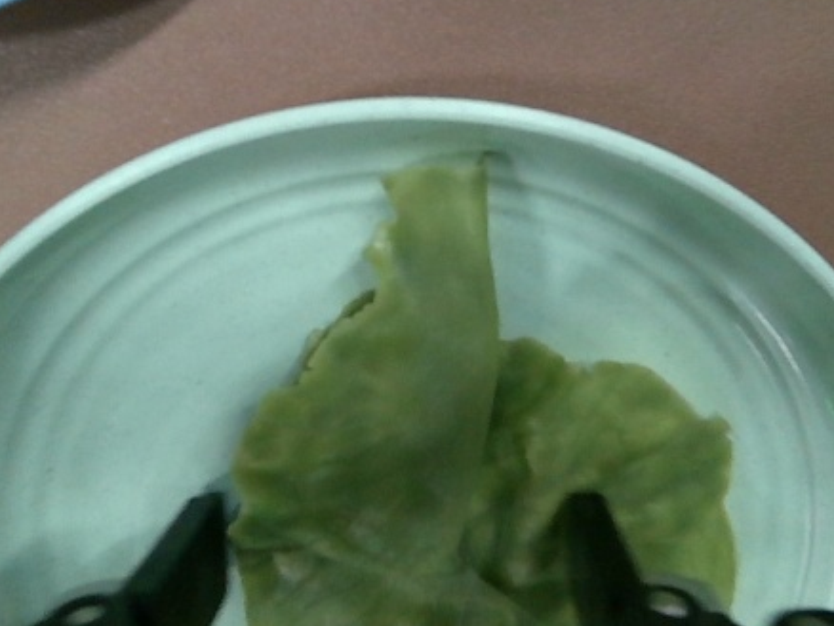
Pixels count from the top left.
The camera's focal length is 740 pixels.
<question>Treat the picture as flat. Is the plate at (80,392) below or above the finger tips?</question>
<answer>Above.</answer>
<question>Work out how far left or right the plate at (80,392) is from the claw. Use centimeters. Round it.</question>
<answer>6 cm to the left.</answer>
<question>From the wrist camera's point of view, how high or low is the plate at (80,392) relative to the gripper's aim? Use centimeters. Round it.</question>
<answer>3 cm up.</answer>
